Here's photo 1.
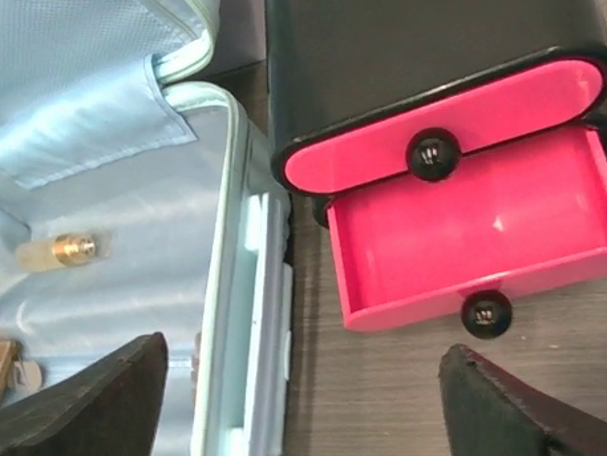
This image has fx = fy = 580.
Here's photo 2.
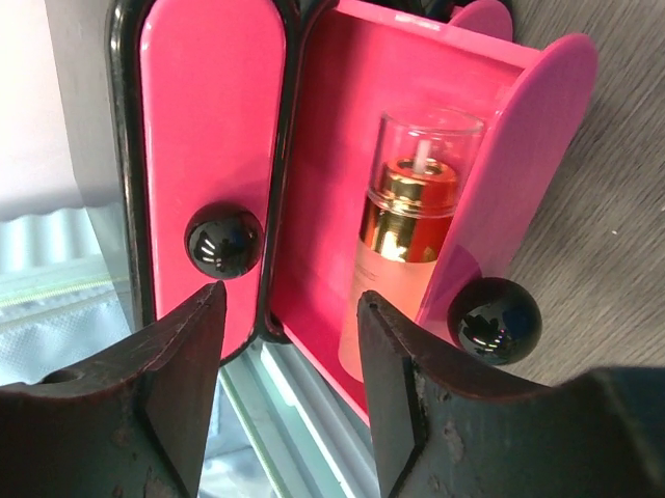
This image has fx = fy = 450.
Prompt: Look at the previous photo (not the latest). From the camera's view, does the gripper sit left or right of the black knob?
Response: left

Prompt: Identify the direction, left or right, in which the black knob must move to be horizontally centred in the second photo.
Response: left

